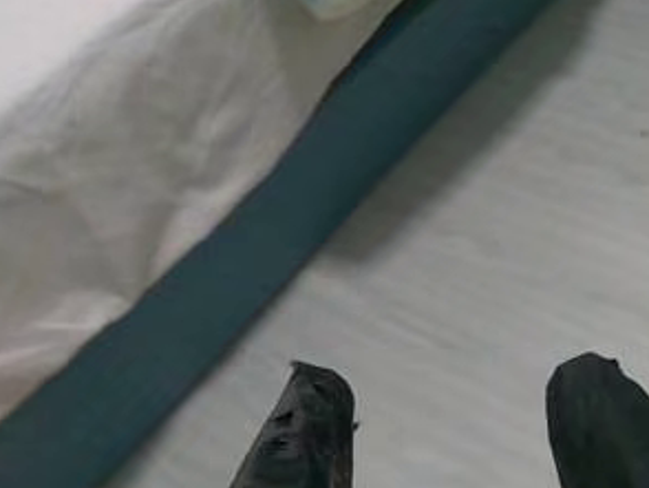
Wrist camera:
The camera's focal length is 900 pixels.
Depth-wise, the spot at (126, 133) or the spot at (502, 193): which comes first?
the spot at (126, 133)

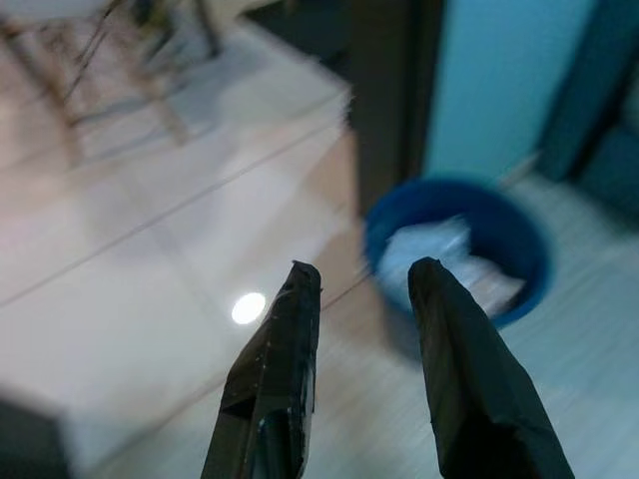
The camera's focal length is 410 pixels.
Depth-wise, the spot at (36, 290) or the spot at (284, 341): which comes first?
the spot at (284, 341)

